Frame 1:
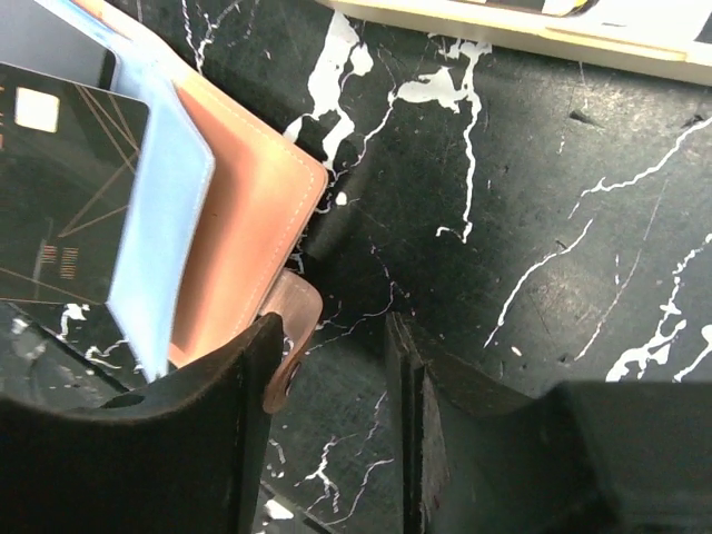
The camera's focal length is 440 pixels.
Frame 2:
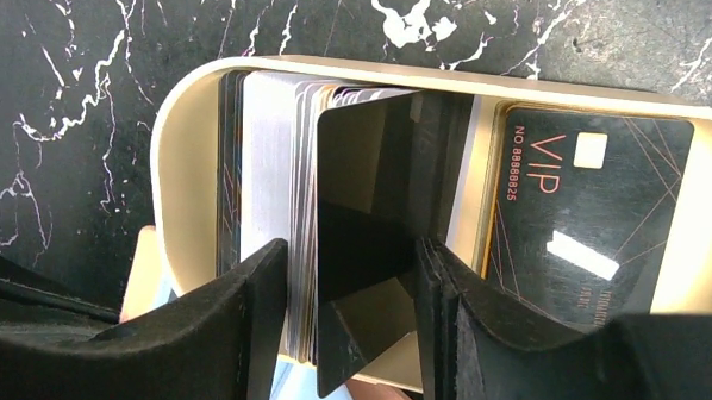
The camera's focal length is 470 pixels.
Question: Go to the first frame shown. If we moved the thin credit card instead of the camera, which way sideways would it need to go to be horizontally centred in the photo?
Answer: right

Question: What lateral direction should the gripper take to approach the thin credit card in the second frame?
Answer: right

